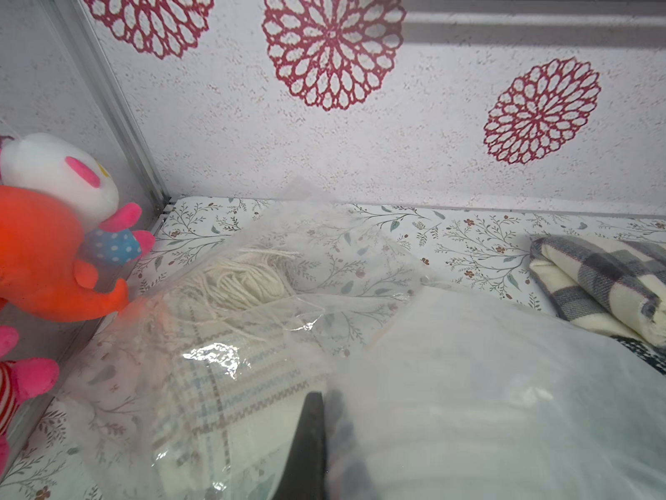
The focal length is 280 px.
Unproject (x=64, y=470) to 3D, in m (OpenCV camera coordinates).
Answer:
(-0.283, 0.218, 0.295)

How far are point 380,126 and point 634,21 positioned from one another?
0.363m

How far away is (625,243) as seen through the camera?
426 mm

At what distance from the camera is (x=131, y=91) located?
1.523 feet

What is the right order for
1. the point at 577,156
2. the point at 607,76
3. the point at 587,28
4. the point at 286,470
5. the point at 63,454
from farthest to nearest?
the point at 577,156
the point at 607,76
the point at 587,28
the point at 63,454
the point at 286,470

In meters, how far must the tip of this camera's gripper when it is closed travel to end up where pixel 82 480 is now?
0.368

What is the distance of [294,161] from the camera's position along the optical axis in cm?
55.1

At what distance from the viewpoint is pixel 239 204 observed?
56.9cm

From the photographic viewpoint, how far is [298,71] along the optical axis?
44.4 centimetres

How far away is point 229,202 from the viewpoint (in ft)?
1.872

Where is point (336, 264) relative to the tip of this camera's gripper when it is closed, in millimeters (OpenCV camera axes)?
(4, -27, 371)

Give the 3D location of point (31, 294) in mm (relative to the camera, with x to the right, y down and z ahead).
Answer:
(-309, 43, 286)

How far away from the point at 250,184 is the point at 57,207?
1.078ft

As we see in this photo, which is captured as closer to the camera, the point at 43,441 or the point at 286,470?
the point at 286,470

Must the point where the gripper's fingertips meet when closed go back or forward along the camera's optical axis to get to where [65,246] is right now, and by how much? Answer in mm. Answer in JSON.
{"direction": "forward", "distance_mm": 209}

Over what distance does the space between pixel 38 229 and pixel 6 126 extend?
16.4 centimetres

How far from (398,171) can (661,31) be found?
39.6cm

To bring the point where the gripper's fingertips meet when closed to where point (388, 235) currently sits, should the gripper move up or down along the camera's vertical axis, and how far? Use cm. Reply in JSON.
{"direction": "up", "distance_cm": 7.5}

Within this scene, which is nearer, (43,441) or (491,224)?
(43,441)

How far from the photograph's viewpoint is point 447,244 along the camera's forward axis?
1.640 feet

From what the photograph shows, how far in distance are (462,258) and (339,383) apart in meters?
0.305

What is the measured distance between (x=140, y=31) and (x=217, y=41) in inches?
4.52

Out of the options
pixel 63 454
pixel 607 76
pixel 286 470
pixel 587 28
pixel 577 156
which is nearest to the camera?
pixel 286 470

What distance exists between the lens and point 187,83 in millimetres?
453

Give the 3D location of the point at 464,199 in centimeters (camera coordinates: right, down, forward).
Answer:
(27.6, -9.9, 58.7)

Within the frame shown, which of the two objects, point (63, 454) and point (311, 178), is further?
point (311, 178)

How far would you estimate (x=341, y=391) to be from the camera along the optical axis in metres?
0.286
